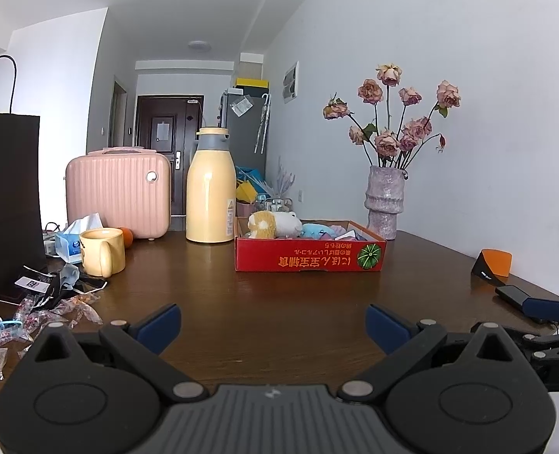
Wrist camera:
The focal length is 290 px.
Could you estimate how far the surface at (292, 376) is from the camera? Answer: 282 mm
Could you estimate how far the surface at (470, 197) is from the camera? Answer: 787 mm
Could you estimate how far the surface at (76, 27) is from the camera? Answer: 1965 mm
Could you estimate how far the surface at (459, 151) is from the camera? Answer: 819 mm
Could you estimate how far the surface at (272, 236) is from the camera? Answer: 623 mm
Could you estimate how far the surface at (480, 208) is from the camera? Answer: 749 mm
